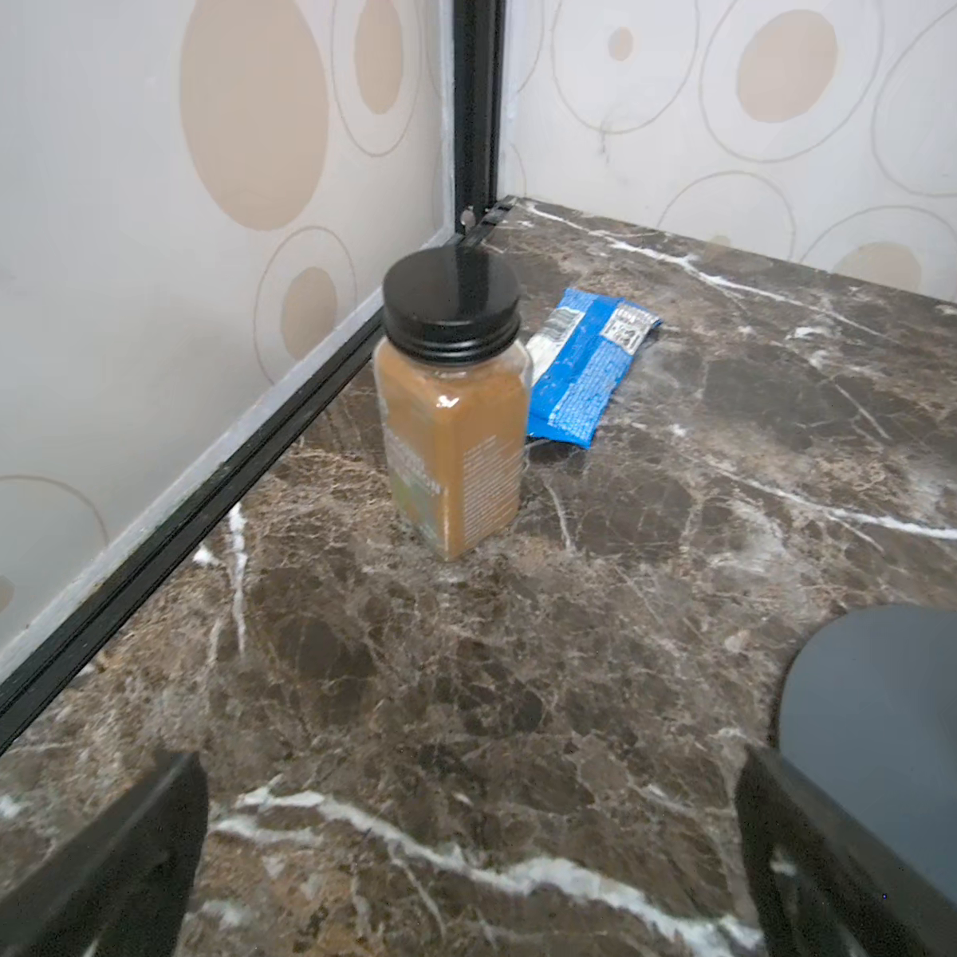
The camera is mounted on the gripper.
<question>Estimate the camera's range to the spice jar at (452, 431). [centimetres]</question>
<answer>Roughly 17.1cm.</answer>
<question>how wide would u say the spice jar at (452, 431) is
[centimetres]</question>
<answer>Maybe 5.2cm.</answer>
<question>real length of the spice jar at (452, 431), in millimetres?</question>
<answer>Roughly 106mm at its longest.</answer>
